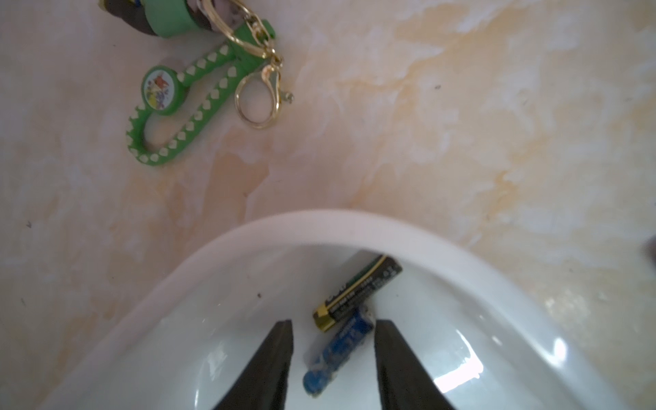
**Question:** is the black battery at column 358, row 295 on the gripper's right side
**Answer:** Yes.

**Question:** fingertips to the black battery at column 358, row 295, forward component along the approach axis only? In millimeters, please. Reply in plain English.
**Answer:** The black battery at column 358, row 295 lies ahead of the gripper tips, along the gripper axis, by 10 millimeters.

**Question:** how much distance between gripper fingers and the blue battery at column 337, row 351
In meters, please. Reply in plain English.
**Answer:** The distance from the fingertips to the blue battery at column 337, row 351 is 0.013 meters.

